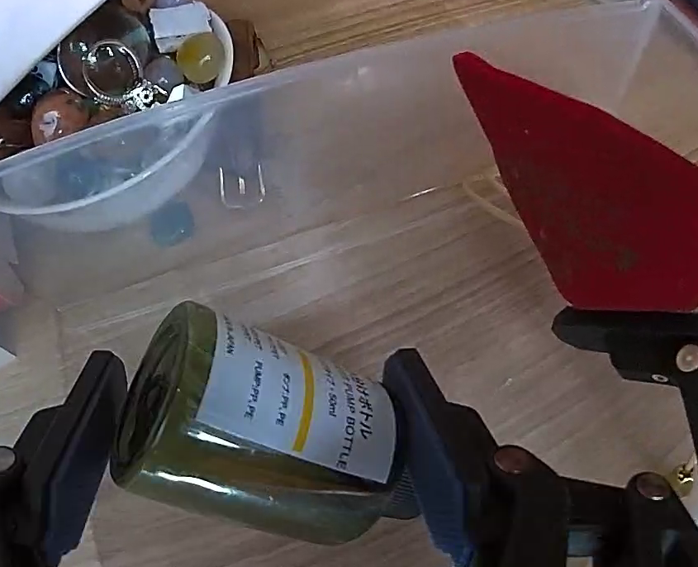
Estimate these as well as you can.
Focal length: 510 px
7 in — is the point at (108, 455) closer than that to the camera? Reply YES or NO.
YES
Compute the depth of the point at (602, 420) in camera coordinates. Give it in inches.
Approx. 6.2 in
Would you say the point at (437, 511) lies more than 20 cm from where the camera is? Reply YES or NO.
NO
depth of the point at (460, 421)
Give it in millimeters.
Approx. 93 mm
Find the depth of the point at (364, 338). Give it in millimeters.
Approx. 168 mm
